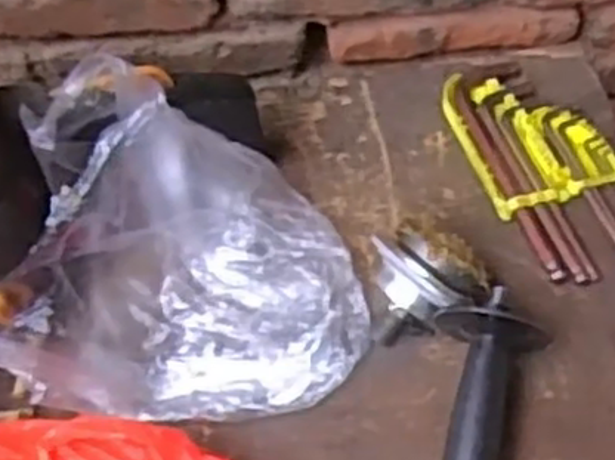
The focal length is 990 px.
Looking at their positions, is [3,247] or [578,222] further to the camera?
[578,222]

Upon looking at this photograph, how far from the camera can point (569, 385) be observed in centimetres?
56.7

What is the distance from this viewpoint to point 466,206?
0.643 meters

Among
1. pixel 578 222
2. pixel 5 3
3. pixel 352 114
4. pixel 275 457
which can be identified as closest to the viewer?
pixel 275 457

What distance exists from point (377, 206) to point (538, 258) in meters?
0.111

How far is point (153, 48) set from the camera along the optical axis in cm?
85.5

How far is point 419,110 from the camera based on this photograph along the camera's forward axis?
691 mm

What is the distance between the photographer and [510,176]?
64.3 centimetres

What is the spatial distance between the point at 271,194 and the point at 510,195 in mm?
153

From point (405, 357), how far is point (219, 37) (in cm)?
38.5

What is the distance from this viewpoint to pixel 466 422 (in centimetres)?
53.1

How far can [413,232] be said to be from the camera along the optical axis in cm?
56.3

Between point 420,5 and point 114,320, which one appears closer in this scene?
point 114,320

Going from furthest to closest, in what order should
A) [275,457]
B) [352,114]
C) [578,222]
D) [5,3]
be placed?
[5,3] → [352,114] → [578,222] → [275,457]

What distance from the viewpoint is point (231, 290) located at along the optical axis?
615mm

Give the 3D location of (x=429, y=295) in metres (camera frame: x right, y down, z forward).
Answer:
(0.068, 0.036, 0.555)

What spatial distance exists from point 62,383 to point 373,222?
0.714 ft

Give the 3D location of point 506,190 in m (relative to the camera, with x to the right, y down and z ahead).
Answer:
(0.128, -0.026, 0.637)

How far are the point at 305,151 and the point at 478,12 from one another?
27.4cm

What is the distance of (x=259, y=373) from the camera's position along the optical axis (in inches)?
22.87

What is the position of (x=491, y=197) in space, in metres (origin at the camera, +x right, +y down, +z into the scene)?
(0.119, -0.021, 0.638)

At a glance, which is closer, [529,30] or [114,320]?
[114,320]

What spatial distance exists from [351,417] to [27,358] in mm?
184
